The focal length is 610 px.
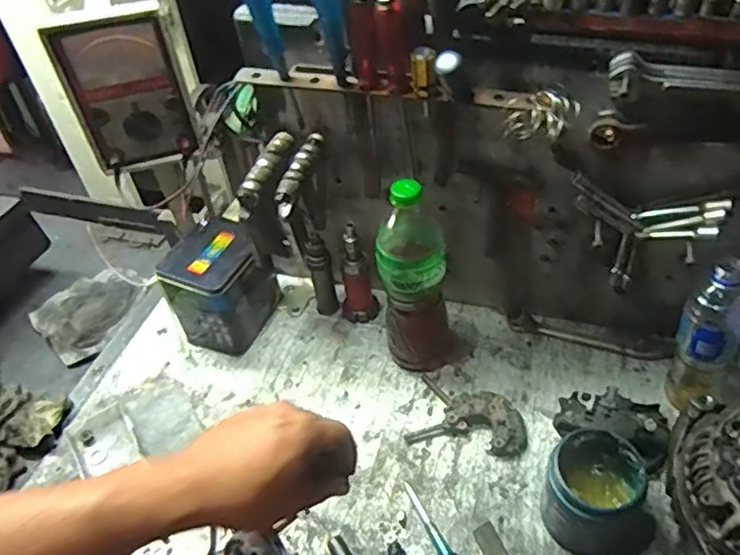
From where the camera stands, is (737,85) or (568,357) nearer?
(737,85)

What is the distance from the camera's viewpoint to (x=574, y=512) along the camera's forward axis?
0.578m

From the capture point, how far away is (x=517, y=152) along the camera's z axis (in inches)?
26.15

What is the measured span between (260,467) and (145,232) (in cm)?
75.5

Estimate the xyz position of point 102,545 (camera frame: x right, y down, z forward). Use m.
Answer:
(-0.171, 0.172, 0.408)

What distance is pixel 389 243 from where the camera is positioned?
717mm

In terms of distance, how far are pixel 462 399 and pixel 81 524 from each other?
0.452 m

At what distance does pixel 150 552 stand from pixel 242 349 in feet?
1.240

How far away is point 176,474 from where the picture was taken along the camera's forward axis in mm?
434

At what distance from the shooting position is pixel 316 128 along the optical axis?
726 millimetres

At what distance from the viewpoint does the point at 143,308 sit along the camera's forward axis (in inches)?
37.62

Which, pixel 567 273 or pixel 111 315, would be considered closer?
pixel 567 273

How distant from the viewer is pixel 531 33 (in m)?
0.576

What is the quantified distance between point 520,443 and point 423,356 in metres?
0.172

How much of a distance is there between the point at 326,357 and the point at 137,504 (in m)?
0.436

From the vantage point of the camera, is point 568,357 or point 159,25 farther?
point 568,357

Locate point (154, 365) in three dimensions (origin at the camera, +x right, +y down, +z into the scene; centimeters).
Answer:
(-28.7, 11.9, 84.8)

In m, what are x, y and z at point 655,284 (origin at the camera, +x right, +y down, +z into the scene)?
(0.358, 0.009, 0.744)

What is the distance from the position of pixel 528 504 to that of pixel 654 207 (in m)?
0.352

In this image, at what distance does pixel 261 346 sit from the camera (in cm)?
86.4

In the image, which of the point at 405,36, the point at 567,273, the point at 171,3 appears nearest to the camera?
the point at 405,36

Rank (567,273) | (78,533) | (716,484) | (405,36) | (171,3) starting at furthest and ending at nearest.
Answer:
1. (171,3)
2. (567,273)
3. (405,36)
4. (716,484)
5. (78,533)

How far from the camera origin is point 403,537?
0.651m
